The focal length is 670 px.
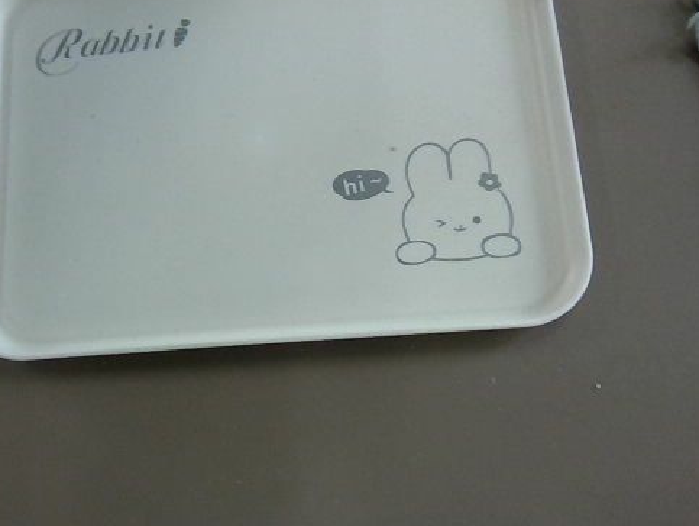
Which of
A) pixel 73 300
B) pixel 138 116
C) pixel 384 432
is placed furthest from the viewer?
pixel 138 116

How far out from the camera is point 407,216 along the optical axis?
13.22 inches

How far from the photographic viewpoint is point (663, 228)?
33.0 cm

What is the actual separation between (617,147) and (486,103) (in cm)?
6.7

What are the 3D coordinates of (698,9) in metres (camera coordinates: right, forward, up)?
(0.178, 0.357, 0.129)

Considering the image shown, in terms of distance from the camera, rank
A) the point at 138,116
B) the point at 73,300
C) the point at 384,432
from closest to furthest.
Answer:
the point at 384,432 < the point at 73,300 < the point at 138,116

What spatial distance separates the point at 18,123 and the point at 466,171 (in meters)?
0.242

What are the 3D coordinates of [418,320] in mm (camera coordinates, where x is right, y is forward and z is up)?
(33, 320, -28)

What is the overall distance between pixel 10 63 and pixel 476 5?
257mm

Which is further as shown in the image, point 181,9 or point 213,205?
point 181,9

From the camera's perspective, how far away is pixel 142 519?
0.306m

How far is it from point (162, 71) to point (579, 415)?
275mm

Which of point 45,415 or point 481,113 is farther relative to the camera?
point 481,113

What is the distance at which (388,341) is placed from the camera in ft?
1.056

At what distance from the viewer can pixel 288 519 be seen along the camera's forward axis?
303mm

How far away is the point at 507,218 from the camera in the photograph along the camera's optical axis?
1.092ft

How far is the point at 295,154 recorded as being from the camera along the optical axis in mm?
347

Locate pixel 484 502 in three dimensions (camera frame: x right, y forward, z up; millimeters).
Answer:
(61, 302, -108)

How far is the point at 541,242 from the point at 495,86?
0.085 metres

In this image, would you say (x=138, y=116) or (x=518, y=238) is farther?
(x=138, y=116)

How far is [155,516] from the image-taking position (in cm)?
30.6

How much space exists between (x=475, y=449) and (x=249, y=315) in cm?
12.4

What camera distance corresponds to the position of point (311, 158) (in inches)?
13.63
